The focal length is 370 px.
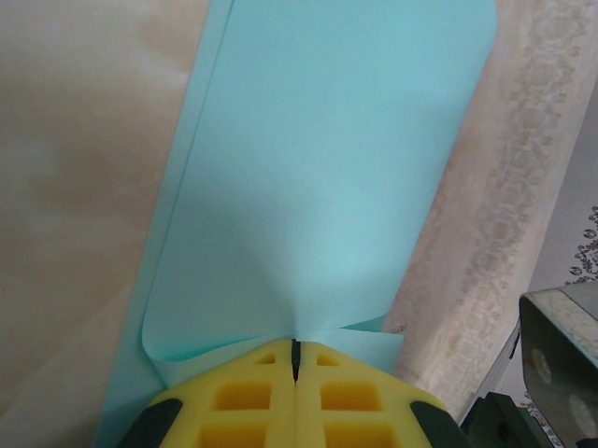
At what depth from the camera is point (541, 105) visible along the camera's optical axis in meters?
0.24

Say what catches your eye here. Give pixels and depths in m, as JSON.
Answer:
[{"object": "sheet", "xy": [326, 169], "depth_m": 0.087}]

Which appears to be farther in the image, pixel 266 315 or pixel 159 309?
pixel 266 315

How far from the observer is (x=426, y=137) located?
0.400 ft

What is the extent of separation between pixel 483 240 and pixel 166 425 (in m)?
0.22

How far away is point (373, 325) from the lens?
134mm

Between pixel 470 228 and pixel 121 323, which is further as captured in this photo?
pixel 470 228

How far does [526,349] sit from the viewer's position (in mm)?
117

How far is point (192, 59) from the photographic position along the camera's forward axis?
0.05m

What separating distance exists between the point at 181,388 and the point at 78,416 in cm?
1.7

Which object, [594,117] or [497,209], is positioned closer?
[497,209]

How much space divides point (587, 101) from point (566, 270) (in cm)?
25.1

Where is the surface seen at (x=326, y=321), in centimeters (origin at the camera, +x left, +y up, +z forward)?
(-1.0, -2.7, 10.7)

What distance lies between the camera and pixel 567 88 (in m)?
0.30

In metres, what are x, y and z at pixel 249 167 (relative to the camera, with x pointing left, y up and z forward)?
(0.008, 0.011, 0.069)

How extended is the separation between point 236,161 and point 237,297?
0.094 feet

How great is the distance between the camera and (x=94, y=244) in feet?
0.17

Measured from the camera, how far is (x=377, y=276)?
0.12 meters
